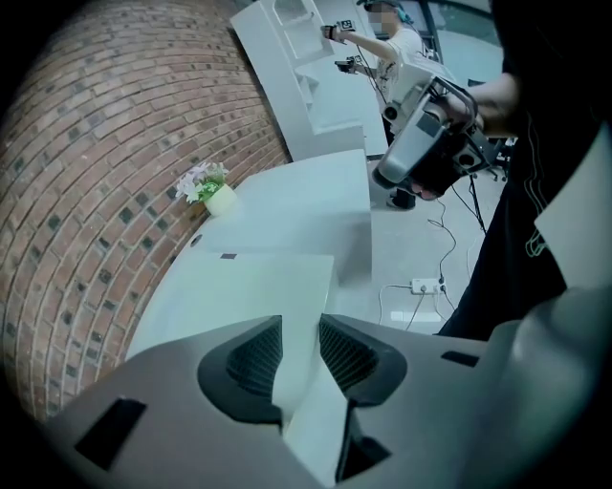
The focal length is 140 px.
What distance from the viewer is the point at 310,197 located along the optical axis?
36.2cm

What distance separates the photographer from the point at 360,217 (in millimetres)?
260

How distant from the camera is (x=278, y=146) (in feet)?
3.40

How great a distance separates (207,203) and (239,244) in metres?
0.28

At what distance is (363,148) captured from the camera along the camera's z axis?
880 mm

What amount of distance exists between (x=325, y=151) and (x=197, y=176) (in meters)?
0.92

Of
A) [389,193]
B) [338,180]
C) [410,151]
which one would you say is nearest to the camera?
[410,151]

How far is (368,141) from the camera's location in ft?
5.70

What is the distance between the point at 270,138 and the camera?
928mm

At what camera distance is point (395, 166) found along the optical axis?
94 millimetres

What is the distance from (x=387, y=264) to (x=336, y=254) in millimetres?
838

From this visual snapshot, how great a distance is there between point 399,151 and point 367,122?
231.3 cm

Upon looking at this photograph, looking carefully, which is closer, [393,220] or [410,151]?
[410,151]

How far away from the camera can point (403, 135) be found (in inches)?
3.26

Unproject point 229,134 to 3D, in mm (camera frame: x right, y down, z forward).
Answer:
(-389, -595, 618)

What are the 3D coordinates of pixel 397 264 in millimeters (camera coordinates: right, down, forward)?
(630, 134, 848)

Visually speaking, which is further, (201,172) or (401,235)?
(401,235)
